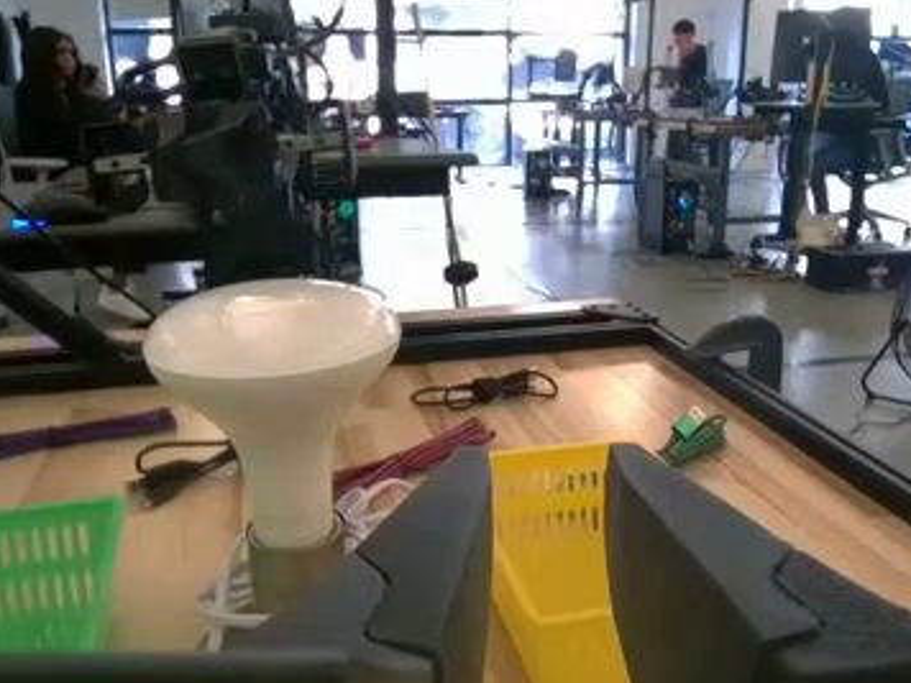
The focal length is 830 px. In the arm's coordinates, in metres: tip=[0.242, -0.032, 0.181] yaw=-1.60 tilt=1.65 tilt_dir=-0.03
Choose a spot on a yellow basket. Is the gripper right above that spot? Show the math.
Yellow basket: at (569, 635)
Going straight down, the gripper lands: below the image
Gap right in the image: about 0.029 m
Gap up in the image: about 0.184 m
Image right, in the arm's axes = (cos(yaw), sin(yaw)) = (cos(-1.60), sin(-1.60)) = (-0.029, -1.000)
Image up, in the arm's axes = (-sin(yaw), cos(yaw)) = (1.000, -0.029)
Move = gap right * image right + gap up * image up = 0.029 * (-0.029, -1.000) + 0.184 * (1.000, -0.029) = (0.183, -0.034) m
New position = tip + move = (0.242, -0.032) + (0.183, -0.034) = (0.425, -0.066) m
Distance to move = sqrt(0.183^2 + (-0.034)^2) = 0.186 m
Lined up (within 0.02 m)? 0.186 >= 0.02, so no
